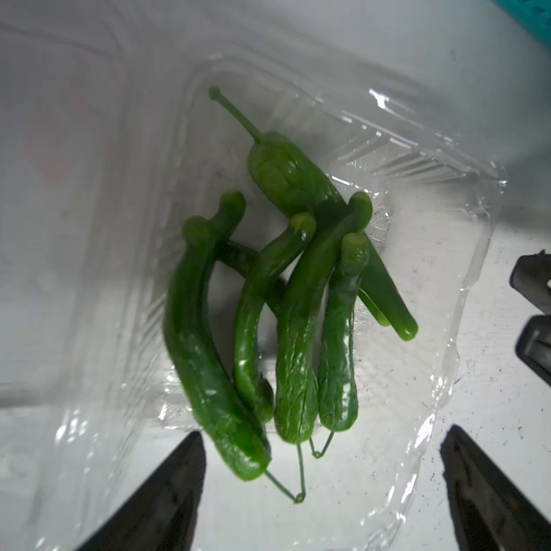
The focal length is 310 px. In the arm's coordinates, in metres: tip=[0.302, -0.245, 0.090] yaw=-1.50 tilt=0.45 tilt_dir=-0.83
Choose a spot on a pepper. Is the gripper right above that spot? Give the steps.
Pepper: at (300, 308)
Spot straight below the gripper: (289, 385)
Gap right in the image ≈ 0.004 m
Gap up in the image ≈ 0.032 m
Image right, in the arm's axes = (cos(yaw), sin(yaw)) = (cos(-1.50), sin(-1.50)) = (0.071, -0.997)
Image up, in the arm's axes = (-sin(yaw), cos(yaw)) = (0.997, 0.071)
Move = gap right * image right + gap up * image up = 0.004 * (0.071, -0.997) + 0.032 * (0.997, 0.071) = (0.032, -0.002) m
New position = tip + move = (0.302, -0.245) + (0.032, -0.002) = (0.334, -0.247) m
Distance to move = sqrt(0.032^2 + (-0.002)^2) = 0.032 m
Lined up (within 0.02 m)? 0.032 >= 0.02, so no
